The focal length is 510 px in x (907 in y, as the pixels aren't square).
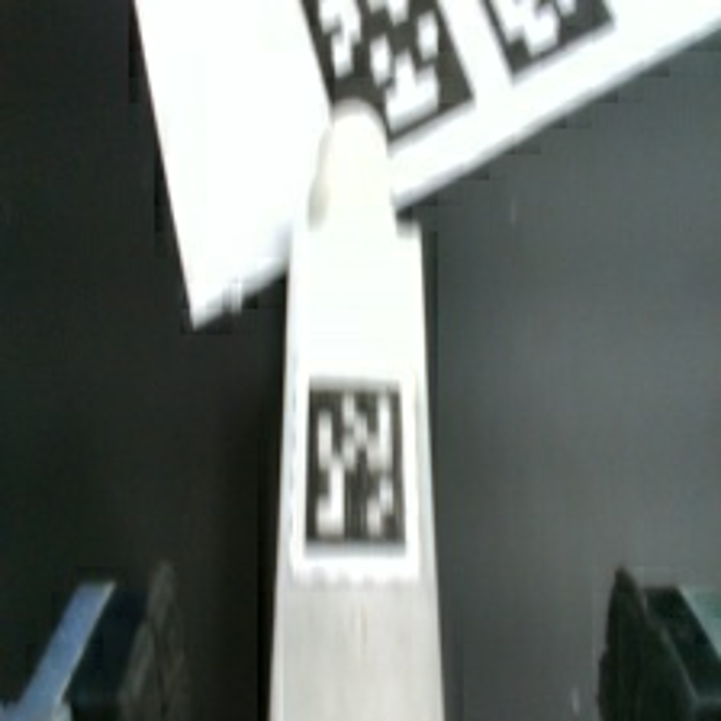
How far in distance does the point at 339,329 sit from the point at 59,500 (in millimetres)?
74

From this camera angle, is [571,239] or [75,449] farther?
[571,239]

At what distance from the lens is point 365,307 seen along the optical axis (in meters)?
0.11

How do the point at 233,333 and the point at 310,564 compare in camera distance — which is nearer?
the point at 310,564

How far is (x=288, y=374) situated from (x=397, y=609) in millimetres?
35

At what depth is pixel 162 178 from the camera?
0.15m

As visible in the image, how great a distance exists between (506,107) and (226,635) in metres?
0.12

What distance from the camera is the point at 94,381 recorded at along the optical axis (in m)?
0.13

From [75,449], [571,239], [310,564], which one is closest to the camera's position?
[310,564]

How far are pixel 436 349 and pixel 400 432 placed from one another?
43 millimetres

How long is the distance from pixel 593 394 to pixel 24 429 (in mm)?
150

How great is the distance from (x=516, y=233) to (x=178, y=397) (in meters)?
0.10

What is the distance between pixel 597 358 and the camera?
0.476 feet

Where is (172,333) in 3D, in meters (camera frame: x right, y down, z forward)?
(-0.053, -0.003, 0.138)

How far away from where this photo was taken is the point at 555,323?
0.15 meters

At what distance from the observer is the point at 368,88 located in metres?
0.17

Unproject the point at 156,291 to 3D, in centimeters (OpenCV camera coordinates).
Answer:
(-5.8, -1.0, 14.2)

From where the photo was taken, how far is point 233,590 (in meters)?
0.12

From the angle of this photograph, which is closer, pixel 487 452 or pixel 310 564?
pixel 310 564

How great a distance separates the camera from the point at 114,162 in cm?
15.2

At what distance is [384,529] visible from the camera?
0.318ft

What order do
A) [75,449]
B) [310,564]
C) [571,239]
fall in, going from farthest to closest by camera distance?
[571,239] > [75,449] > [310,564]

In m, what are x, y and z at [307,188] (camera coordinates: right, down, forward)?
(-0.018, -0.029, 0.155)
